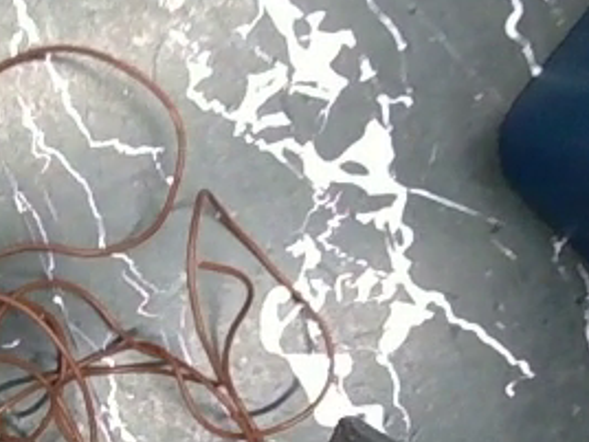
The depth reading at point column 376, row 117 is 11.8 inches.
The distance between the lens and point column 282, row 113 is 11.4 inches.
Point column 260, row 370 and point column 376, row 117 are 3.3 inches apart.
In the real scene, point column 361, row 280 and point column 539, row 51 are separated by 3.5 inches, point to point.
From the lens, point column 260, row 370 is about 11.4 inches away.
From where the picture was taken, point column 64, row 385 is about 10.6 inches away.
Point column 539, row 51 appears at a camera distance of 12.5 inches.
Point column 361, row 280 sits 11.8 inches from the camera.
